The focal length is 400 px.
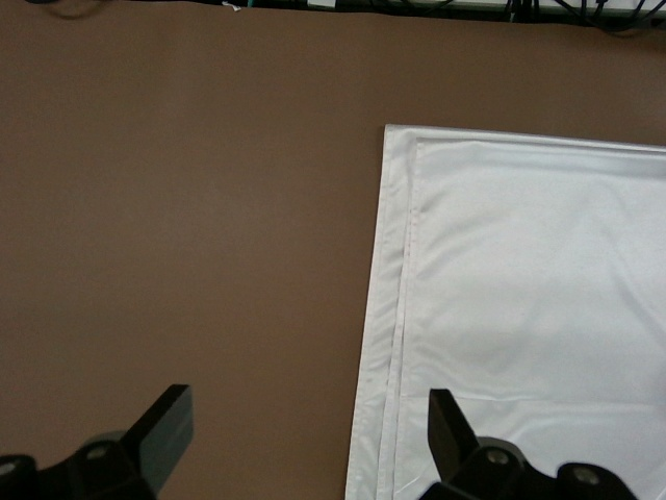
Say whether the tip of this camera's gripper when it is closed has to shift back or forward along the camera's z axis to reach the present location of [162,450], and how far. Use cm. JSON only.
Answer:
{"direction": "back", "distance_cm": 3.8}

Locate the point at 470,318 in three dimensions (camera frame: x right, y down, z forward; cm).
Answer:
(18.5, 8.8, 55.4)

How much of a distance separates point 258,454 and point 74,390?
27.8cm

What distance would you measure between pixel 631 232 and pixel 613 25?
0.934ft

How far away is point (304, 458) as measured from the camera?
564 mm

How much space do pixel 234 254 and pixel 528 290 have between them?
408 mm

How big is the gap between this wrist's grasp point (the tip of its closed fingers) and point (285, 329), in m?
0.41

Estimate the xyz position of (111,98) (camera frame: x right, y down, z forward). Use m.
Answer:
(-0.317, -0.220, 0.564)

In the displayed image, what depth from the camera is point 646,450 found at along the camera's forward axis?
21.73 inches

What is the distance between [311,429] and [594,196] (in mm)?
506

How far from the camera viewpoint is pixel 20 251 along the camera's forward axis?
1.866 feet

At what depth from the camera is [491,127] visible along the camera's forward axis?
551 millimetres

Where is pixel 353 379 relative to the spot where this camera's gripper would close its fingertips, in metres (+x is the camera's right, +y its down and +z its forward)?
(0.034, 0.112, 0.396)

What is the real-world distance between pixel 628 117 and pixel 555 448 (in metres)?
0.47

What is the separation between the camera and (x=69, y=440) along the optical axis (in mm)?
570

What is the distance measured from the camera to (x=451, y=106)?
55.2 cm

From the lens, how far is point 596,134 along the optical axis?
1.795 ft

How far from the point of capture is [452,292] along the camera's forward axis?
0.55 m

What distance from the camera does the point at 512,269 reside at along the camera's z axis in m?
0.55

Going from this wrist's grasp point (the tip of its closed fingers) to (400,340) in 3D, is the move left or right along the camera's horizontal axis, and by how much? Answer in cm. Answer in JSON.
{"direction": "right", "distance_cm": 9.8}

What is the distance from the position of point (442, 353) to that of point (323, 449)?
0.704 ft

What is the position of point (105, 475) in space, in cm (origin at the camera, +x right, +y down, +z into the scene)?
(-5.5, 5.3, 9.5)
